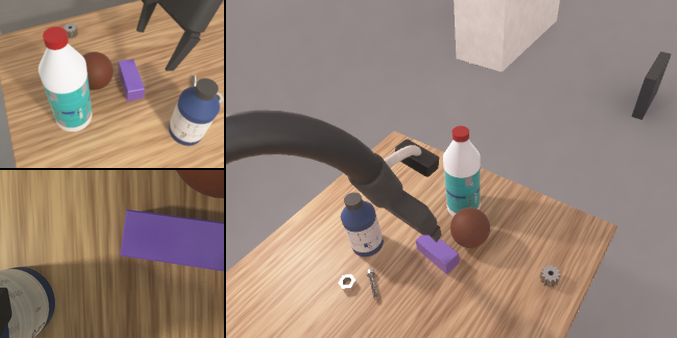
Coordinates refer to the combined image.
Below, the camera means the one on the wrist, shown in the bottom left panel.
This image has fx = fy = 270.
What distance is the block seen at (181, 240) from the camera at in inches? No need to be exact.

7 inches

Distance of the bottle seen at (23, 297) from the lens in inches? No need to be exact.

7 inches

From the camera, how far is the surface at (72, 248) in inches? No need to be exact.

9 inches

